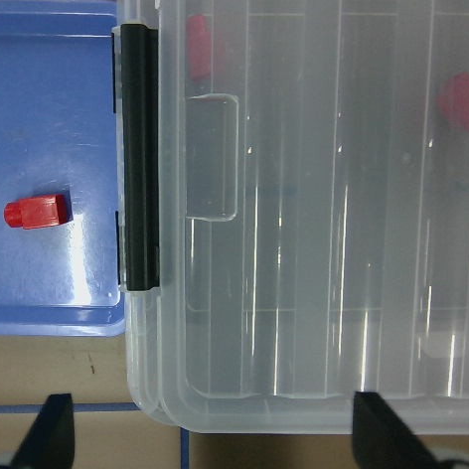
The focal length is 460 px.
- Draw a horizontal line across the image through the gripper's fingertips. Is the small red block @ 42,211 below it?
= No.
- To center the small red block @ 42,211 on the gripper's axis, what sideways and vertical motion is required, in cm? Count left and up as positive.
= +15.1, +4.7
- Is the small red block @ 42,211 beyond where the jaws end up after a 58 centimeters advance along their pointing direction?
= No.
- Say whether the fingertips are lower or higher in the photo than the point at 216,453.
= Higher.
